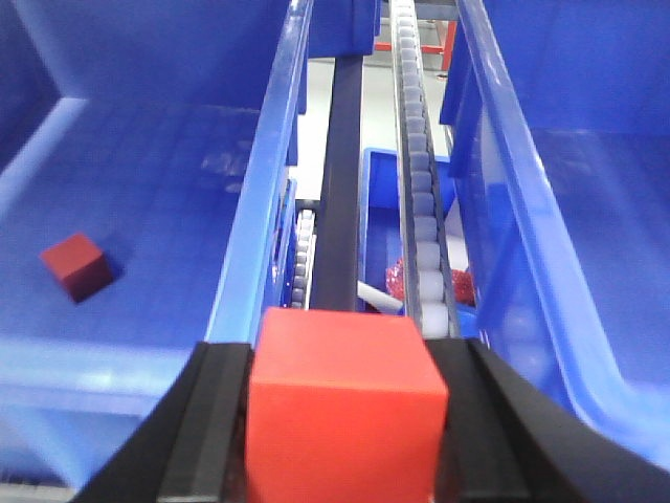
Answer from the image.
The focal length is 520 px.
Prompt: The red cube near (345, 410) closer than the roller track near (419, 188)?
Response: Yep

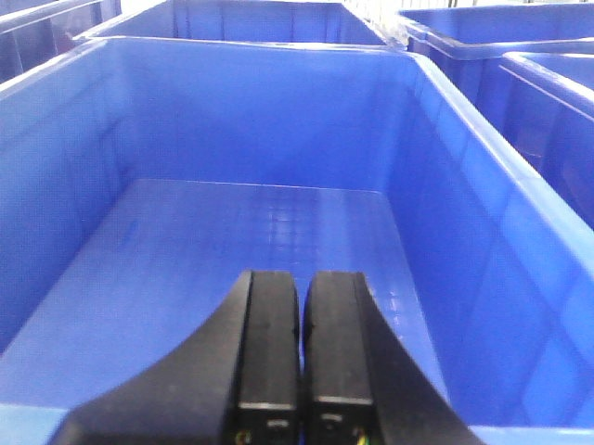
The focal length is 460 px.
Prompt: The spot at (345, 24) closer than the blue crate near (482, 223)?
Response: Nope

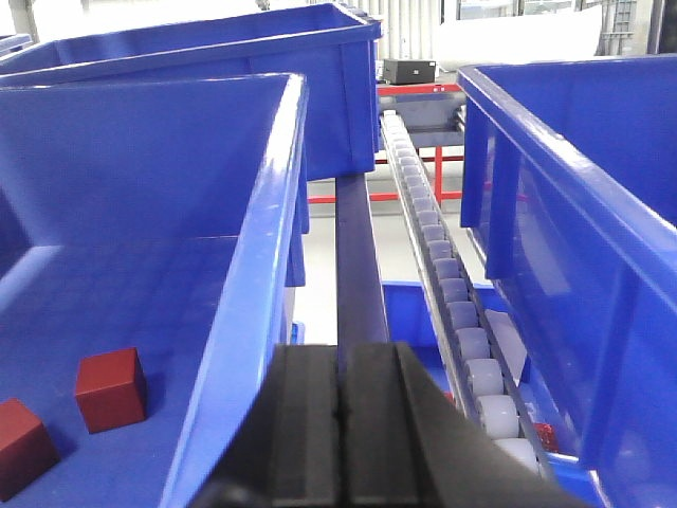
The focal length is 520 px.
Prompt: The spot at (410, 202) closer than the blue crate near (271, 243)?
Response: Nope

